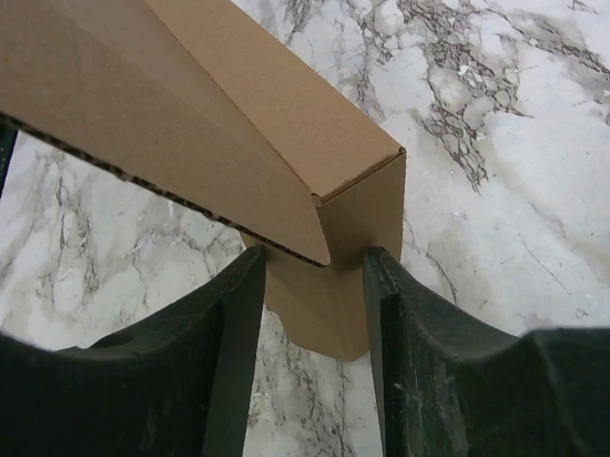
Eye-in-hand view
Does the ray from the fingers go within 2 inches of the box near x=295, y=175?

yes

